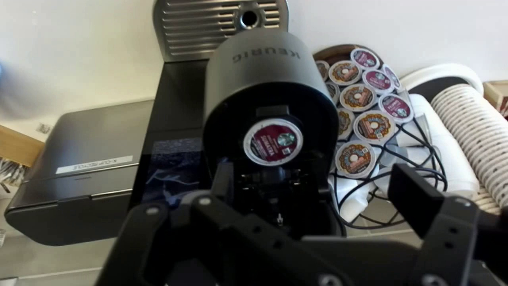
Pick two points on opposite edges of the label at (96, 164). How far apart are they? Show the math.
True span ≈ 12.0 cm
Edge pixels: (56, 171), (132, 158)
Apparent span = √((132 - 56)² + (171 - 158)²) = 77 px
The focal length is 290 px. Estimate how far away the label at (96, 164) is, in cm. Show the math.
Depth = focal length × true span / apparent span = 290 × 12.0 / 77 = 45.2 cm
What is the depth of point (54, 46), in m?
0.472
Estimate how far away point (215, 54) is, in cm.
27.8
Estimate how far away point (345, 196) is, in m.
0.376
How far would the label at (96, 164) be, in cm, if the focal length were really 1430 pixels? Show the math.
Depth = focal length × true span / apparent span = 1430 × 12.0 / 77 = 222.9 cm
